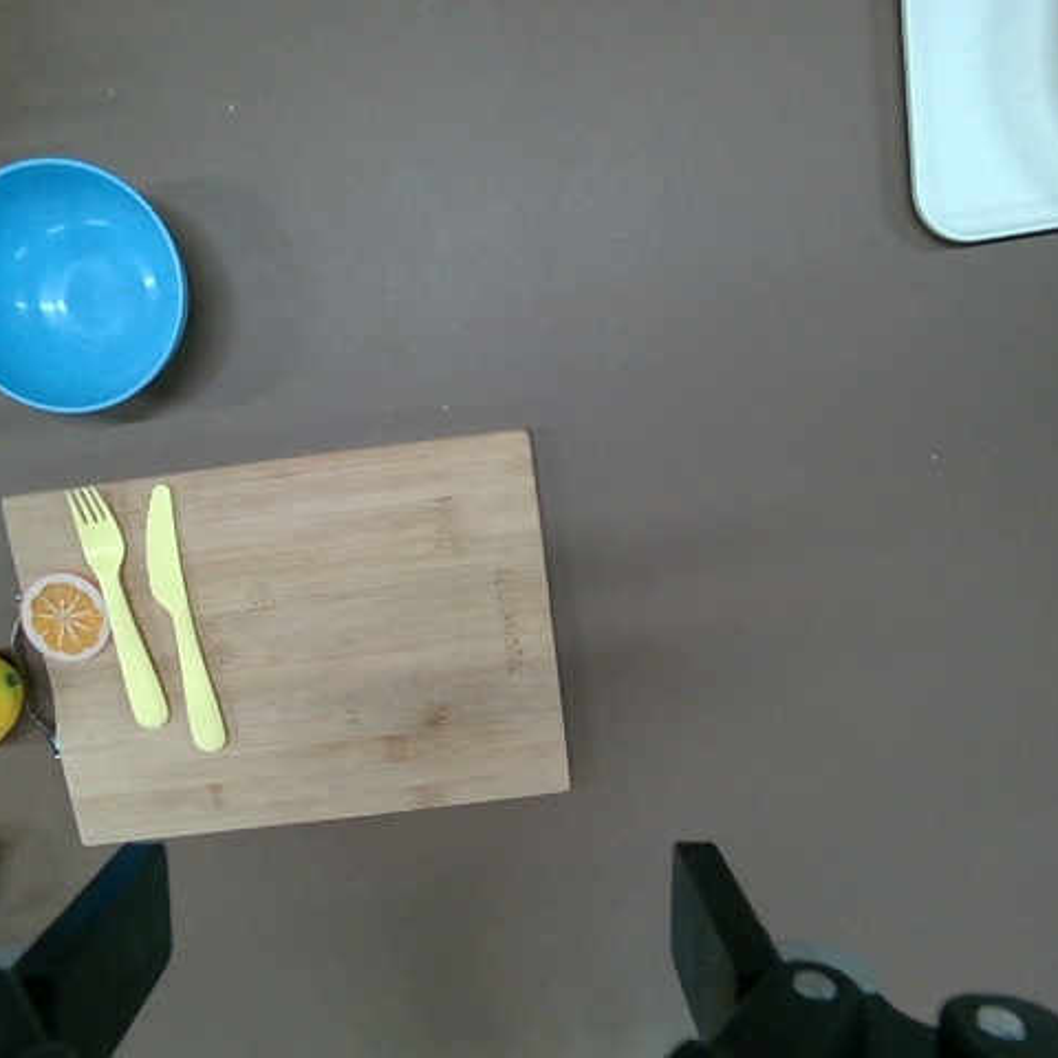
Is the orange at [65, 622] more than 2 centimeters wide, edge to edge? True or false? True.
